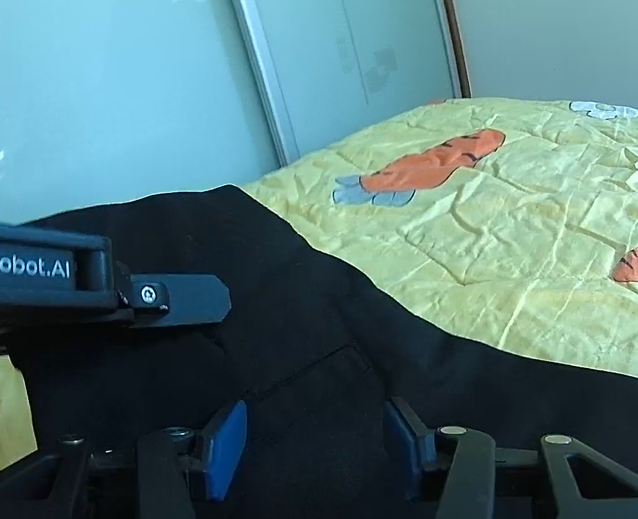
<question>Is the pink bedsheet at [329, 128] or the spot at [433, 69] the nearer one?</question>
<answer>not visible</answer>
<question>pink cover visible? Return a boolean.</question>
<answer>false</answer>
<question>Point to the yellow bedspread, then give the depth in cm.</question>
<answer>[611, 200], 34.2 centimeters</answer>
